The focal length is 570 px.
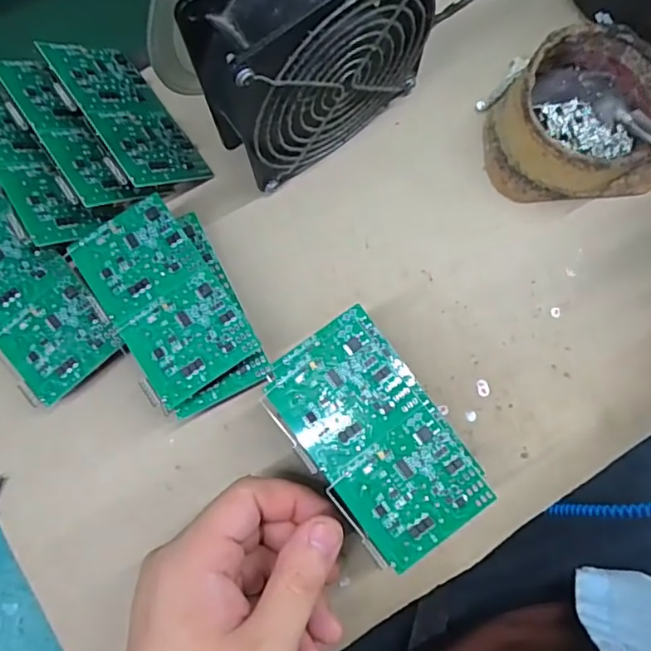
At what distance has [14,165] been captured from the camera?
1.006 feet

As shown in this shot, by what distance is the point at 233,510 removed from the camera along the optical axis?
0.261 meters

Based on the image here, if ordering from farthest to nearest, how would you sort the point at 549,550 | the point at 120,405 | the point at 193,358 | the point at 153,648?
the point at 549,550, the point at 120,405, the point at 193,358, the point at 153,648

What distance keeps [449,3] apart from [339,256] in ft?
0.573

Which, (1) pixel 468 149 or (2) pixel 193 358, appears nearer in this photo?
(2) pixel 193 358

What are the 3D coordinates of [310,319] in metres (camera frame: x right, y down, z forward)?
(-0.009, -0.004, 0.330)

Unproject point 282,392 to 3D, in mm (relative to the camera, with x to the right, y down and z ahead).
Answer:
(-20, 32, 272)

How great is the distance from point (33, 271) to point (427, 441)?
228 millimetres

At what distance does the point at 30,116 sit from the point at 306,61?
0.161 metres

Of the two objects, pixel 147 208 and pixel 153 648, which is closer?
pixel 153 648

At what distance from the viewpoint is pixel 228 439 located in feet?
1.038

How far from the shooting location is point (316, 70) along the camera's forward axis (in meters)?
0.258

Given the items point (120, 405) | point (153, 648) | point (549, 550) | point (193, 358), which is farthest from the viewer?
point (549, 550)

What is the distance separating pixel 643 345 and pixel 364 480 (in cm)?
17.9

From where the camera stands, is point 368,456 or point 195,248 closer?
point 368,456

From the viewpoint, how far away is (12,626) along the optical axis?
0.986 feet

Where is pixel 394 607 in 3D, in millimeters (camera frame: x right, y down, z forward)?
(37, 154, 312)

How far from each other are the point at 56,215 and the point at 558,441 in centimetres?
29.9

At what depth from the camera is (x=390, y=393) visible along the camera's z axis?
10.49 inches

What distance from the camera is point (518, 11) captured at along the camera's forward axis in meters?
0.359

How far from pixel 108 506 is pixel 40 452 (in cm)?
4.9

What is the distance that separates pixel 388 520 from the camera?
0.843 feet

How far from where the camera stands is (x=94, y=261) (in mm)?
298
